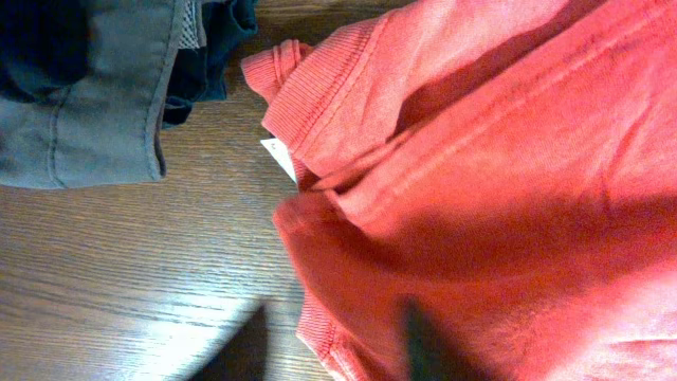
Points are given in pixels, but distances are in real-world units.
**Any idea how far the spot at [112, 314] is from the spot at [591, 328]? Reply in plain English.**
The segment joining the spot at [112, 314] and the spot at [591, 328] has a length of 0.252 m.

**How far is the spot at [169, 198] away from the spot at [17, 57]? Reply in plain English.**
In the real scene, the spot at [169, 198] and the spot at [17, 57] are separated by 0.094 m, point to point.

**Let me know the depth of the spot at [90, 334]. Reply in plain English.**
The depth of the spot at [90, 334] is 0.210 m.

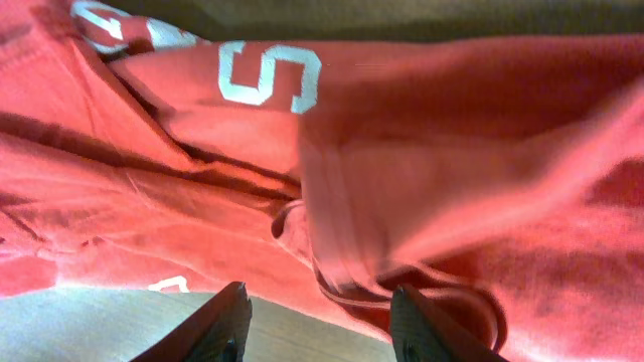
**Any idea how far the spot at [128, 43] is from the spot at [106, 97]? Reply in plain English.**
The segment joining the spot at [128, 43] and the spot at [106, 97] has a length of 0.031 m.

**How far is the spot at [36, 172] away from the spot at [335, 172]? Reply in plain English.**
In the real scene, the spot at [36, 172] and the spot at [335, 172] are separated by 0.179 m, point to point.

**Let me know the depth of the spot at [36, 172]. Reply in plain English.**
The depth of the spot at [36, 172] is 0.190 m.

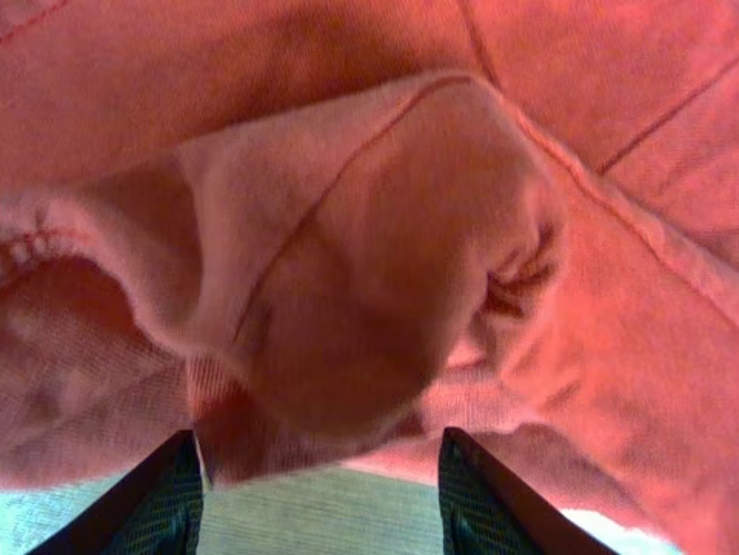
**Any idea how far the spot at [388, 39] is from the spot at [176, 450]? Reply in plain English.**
The segment joining the spot at [388, 39] and the spot at [176, 450] has a length of 0.090 m.

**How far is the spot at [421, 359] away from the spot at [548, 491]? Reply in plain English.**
In the real scene, the spot at [421, 359] and the spot at [548, 491] are separated by 0.055 m, point to point.

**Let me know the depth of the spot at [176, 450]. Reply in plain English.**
The depth of the spot at [176, 450] is 0.080 m.

